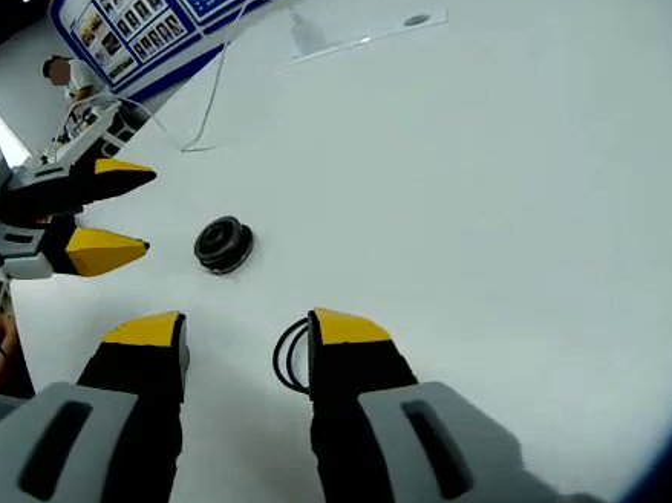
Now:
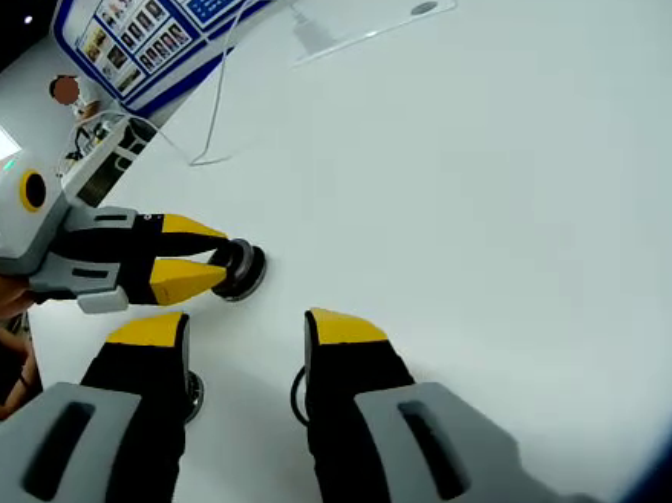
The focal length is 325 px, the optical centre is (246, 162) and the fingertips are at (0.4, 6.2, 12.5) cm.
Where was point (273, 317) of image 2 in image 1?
[258, 289]
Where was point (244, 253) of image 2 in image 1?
[233, 229]
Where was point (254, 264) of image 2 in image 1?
[242, 240]
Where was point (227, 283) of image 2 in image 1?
[213, 256]
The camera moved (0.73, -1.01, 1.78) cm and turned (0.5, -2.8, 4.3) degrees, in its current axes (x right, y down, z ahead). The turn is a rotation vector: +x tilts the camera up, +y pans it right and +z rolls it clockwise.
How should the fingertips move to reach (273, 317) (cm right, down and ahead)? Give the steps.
In image 1: (258, 289)
Lens distortion: too large to triangulate
Depth by eye ≈ 17.3 cm
Right of the camera ≈ 1.5 cm
Down from the camera ≈ 9.0 cm
Offset = (right, down, depth) − fingertips = (1.5, 9.0, 17.3) − (0.4, 6.2, 12.5) = (1.1, 2.8, 4.8) cm
Between the fingers? no
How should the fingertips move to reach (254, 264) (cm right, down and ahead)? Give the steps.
In image 1: (242, 240)
Lens distortion: too large to triangulate
Depth by eye ≈ 20.2 cm
Right of the camera ≈ 0.5 cm
Down from the camera ≈ 6.6 cm
Offset = (right, down, depth) − fingertips = (0.5, 6.6, 20.2) − (0.4, 6.2, 12.5) = (0.1, 0.4, 7.7) cm
Between the fingers? no
